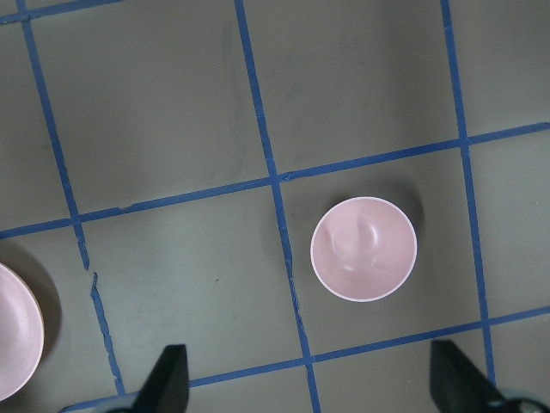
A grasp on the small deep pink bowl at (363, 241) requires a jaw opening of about 11.8 centimeters.
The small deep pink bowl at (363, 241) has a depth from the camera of 49.1 centimeters.
